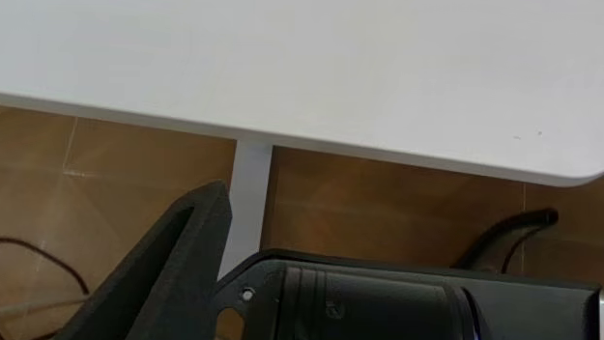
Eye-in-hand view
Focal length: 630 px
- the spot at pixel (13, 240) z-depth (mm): 1116
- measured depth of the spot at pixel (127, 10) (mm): 406
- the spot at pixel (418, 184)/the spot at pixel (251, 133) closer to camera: spot at pixel (251, 133)
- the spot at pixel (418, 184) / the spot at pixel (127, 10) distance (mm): 805
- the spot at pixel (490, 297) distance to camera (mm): 357
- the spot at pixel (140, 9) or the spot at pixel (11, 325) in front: spot at pixel (140, 9)
